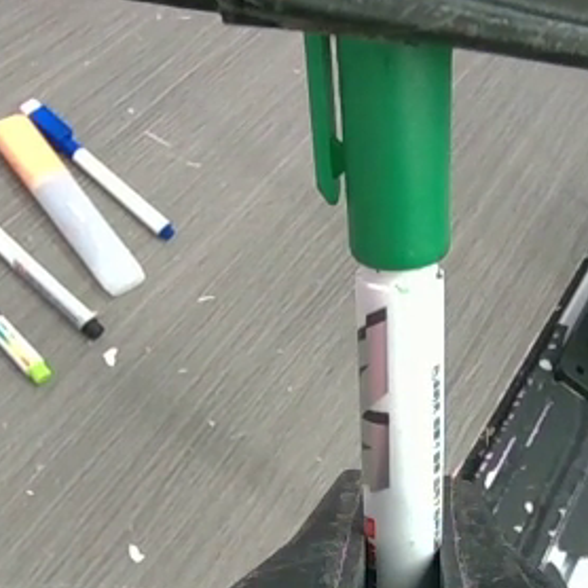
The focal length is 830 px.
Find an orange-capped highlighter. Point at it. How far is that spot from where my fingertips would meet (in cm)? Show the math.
Where the fingertips would meet: at (398, 489), depth ≈ 14.9 cm
Orange-capped highlighter: at (17, 138), depth ≈ 44.8 cm
Forward = object depth - fingertip depth = 44.8 - 14.9 = 29.9 cm
Right of the fingertips ≈ -21.2 cm
Down from the fingertips ≈ -15.7 cm
Total distance = √(forward² + right² + down²) = √(29.9² + (-21.2)² + (-15.7)²) = 39.9 cm
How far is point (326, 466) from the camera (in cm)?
45.5
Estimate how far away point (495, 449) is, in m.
0.500
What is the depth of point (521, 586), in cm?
9.2
